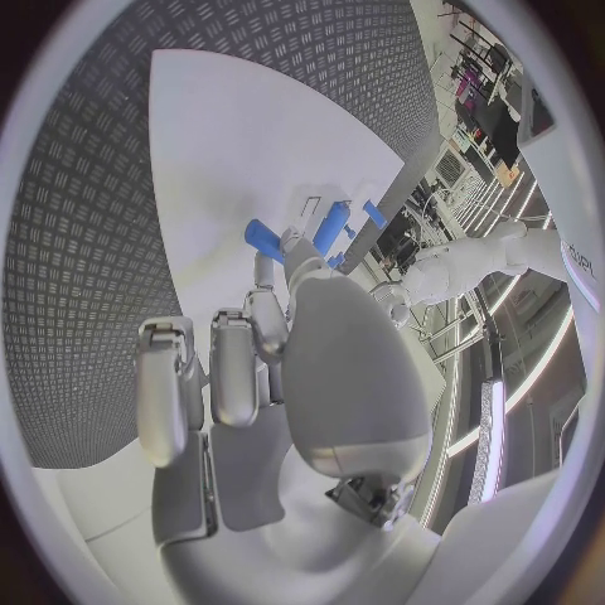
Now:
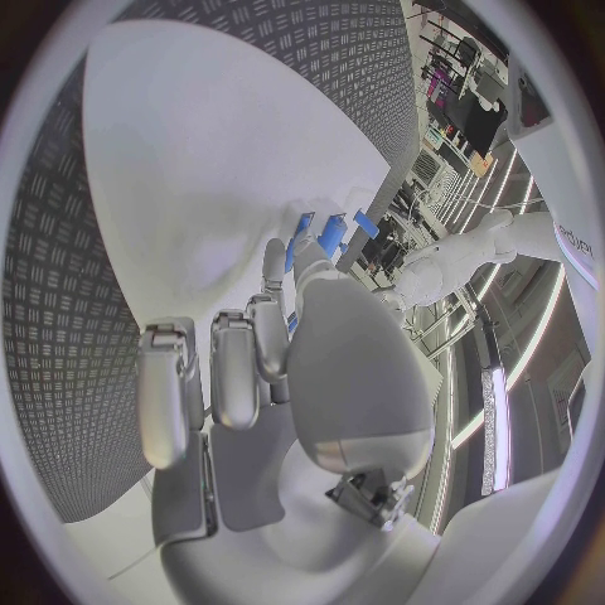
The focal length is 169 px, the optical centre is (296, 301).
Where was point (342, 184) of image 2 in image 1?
[350, 175]
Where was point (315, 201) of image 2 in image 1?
[323, 187]
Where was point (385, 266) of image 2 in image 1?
[400, 263]
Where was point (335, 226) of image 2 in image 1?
[339, 211]
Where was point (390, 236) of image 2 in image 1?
[407, 233]
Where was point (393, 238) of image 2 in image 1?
[410, 236]
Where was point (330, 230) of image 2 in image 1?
[334, 214]
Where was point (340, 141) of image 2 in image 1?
[348, 138]
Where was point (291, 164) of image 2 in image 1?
[301, 156]
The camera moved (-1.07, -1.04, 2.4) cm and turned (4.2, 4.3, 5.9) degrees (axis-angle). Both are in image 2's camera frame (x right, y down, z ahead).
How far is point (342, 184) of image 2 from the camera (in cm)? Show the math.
Match in image 1: (350, 175)
Lens distortion: too large to triangulate
Depth by eye ≈ 16.2 cm
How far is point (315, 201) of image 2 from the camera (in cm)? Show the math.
Match in image 1: (323, 187)
Lens distortion: too large to triangulate
Depth by eye ≈ 14.4 cm
